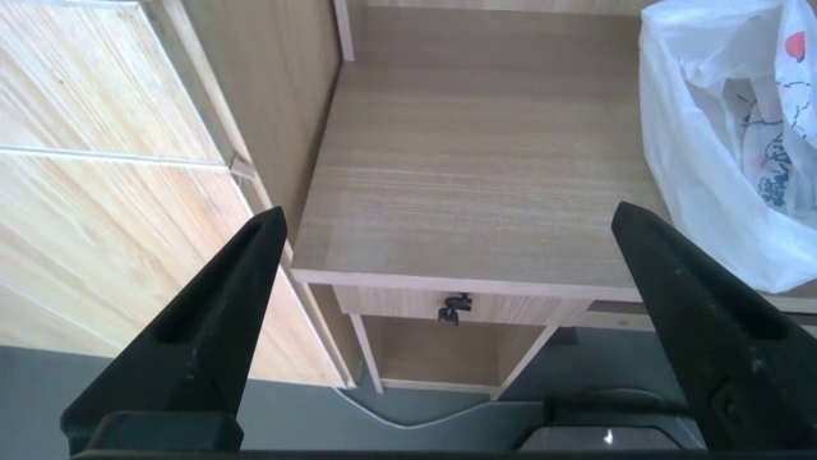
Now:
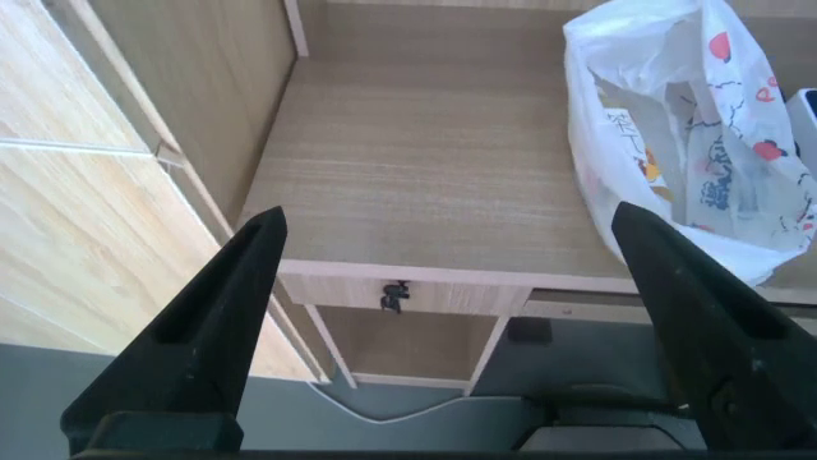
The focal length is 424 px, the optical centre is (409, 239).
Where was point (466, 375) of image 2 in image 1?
[496, 381]
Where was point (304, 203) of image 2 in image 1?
[364, 214]
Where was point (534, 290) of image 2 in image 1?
[595, 302]
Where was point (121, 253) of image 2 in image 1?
[171, 263]
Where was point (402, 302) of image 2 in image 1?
[461, 313]
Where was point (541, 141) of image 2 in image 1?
[599, 149]
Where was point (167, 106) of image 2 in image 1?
[243, 117]
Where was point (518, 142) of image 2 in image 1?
[576, 151]
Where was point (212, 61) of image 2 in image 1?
[278, 69]
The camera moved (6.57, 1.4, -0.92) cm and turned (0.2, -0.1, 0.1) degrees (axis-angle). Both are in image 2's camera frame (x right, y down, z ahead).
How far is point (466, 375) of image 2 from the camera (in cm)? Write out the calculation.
Same point in image 1: (496, 381)
Lens distortion: small
Without the rotation = (496, 381) rotated by (-0.2, 0.1, -0.1) degrees = (497, 383)
Disparity in x = 497 - 466 = 31 px
Pixels from centre = 497 - 409 = 88 px
Depth = (focal length * move right - pixels from centre * move ahead) / disparity = (424 * 6.57 - 88 * (-0.92)) / 31 = (2785.68 - (-80.96)) / 31 = 2866.64 / 31 = 92.5 cm
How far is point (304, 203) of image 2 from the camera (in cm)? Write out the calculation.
Same point in image 1: (364, 214)
Lens distortion: small
Without the rotation = (364, 214) rotated by (-0.2, 0.1, -0.1) degrees = (365, 216)
Disparity in x = 365 - 304 = 61 px
Pixels from centre = 365 - 409 = -44 px
Depth = (focal length * move right - pixels from centre * move ahead) / disparity = (424 * 6.57 - (-44) * (-0.92)) / 61 = (2785.68 - 40.48) / 61 = 2745.2 / 61 = 45.0 cm
